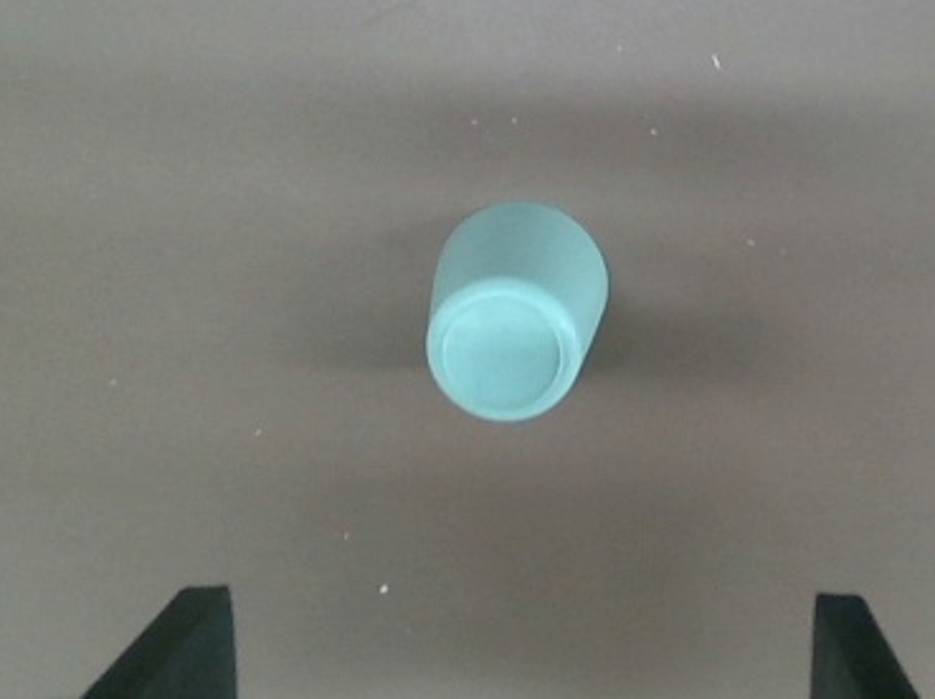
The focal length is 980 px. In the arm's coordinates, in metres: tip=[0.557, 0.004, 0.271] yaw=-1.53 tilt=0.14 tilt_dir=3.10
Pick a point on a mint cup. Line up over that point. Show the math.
Mint cup: pixel (523, 279)
Where the gripper would land: (573, 251)
Error right in the picture ~ -0.017 m
Error up in the picture ~ 0.002 m
Picture right, in the arm's axes = (cos(yaw), sin(yaw)) = (cos(-1.53), sin(-1.53)) = (0.041, -0.999)
Picture up, in the arm's axes = (-sin(yaw), cos(yaw)) = (0.999, 0.041)
Move = error right * picture right + error up * picture up = -0.017 * (0.041, -0.999) + 0.002 * (0.999, 0.041) = (0.001, 0.017) m
New position = tip + move = (0.557, 0.004) + (0.001, 0.017) = (0.558, 0.021) m
Distance to move = sqrt(0.001**2 + 0.017**2) = 0.017 m
Lined up before the move (within 0.02 m)? 0.017 < 0.02, so yes
